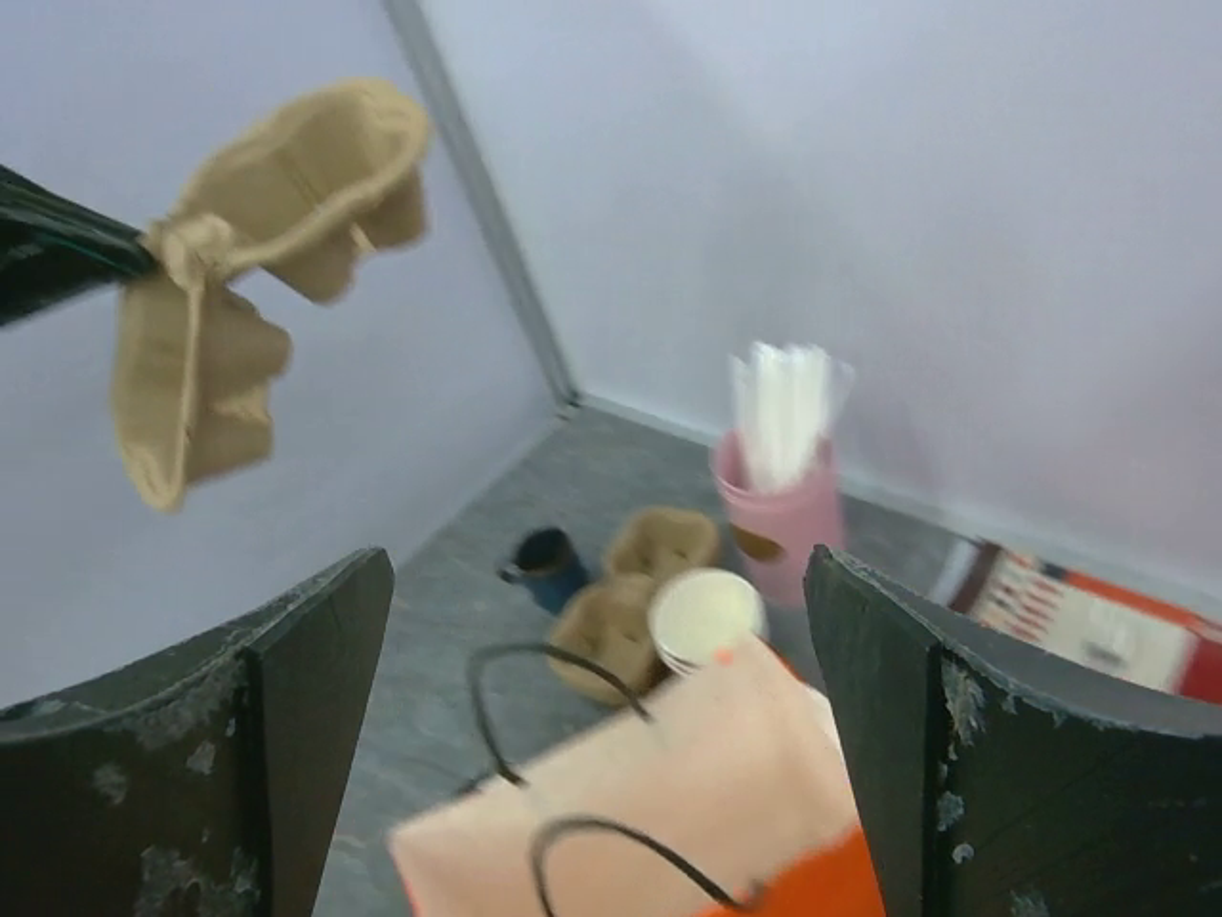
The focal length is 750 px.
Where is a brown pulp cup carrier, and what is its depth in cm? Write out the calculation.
Location: (325, 151)
Edge pixels: (124, 463), (388, 83)
Apparent size = sqrt((388 - 124)^2 + (463 - 83)^2) = 463 px
Actual size: about 20.1 cm
Depth = focal length * actual size / apparent size = 750 * 20.1 / 463 = 32.6 cm
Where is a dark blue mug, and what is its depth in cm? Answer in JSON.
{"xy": [545, 564], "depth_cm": 79.5}
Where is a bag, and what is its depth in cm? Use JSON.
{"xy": [722, 772], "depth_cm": 38.6}
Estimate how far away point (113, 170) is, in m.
0.682
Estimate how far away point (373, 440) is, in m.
0.947
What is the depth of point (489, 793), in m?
0.379
